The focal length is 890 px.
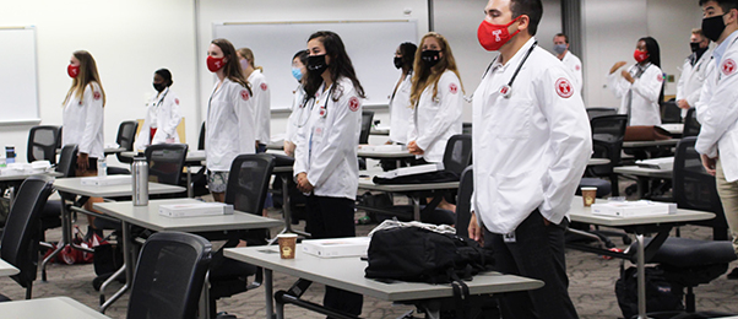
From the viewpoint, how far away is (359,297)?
4.33 metres

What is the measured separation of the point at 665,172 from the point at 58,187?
381 cm

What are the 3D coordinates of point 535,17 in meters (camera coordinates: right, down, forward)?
(0.59, -0.50, 3.15)

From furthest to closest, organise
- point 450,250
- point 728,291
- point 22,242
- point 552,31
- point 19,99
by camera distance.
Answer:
point 552,31 > point 19,99 > point 728,291 > point 22,242 > point 450,250

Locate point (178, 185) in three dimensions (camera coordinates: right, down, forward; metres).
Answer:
(-1.28, 0.18, 5.97)

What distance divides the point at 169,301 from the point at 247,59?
6257 millimetres

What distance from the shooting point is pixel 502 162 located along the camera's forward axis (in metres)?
3.04

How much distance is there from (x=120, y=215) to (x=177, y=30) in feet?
25.8

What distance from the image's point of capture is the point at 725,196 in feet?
13.8

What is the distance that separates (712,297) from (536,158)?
289 centimetres

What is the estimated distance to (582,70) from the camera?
14.2 meters

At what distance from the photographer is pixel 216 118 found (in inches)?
248

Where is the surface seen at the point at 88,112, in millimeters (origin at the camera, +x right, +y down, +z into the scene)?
(-2558, -431, 8106)

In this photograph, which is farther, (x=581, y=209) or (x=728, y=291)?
(x=728, y=291)

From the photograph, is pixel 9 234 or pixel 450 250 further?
pixel 9 234

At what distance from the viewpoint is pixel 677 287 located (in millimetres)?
4527

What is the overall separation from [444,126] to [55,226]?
2.92 metres

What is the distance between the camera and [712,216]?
4.09 m

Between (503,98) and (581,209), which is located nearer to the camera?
(503,98)

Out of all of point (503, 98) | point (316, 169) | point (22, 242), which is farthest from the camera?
point (316, 169)

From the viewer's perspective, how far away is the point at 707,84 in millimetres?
4329

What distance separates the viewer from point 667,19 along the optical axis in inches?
578

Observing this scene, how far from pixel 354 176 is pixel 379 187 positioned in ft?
1.72
